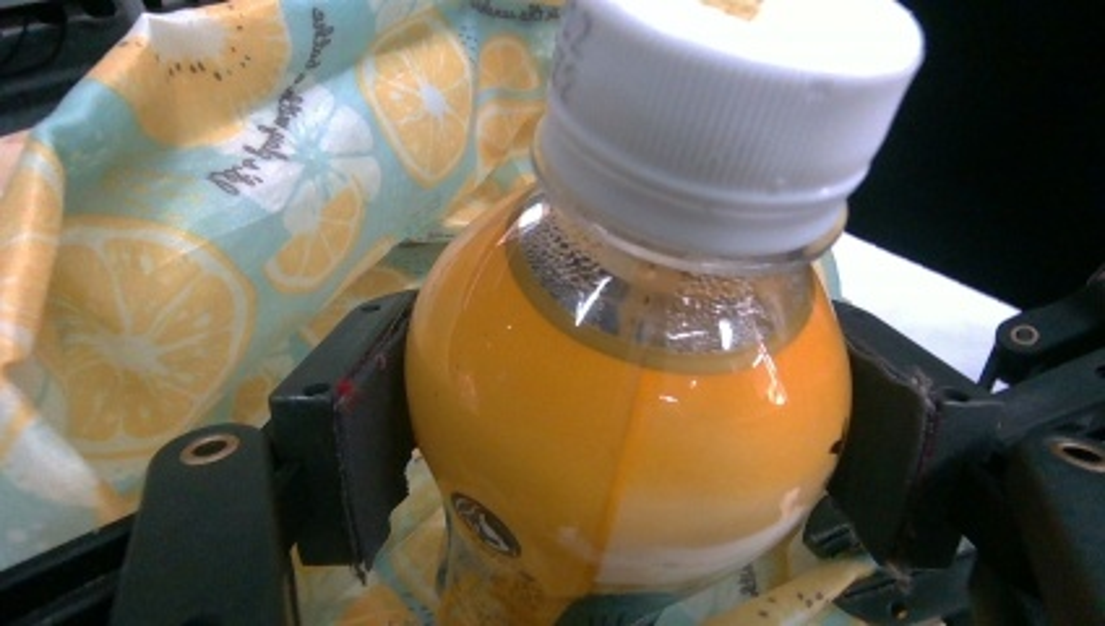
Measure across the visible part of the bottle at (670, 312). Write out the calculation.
True size ≈ 5.8 cm
Edges: (435, 266), (842, 347)
Size in pixels = sqrt((842 - 435)^2 + (347 - 266)^2) = 415 px
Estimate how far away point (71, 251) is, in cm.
9.1
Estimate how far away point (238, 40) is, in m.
0.112
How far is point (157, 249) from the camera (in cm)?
10.3
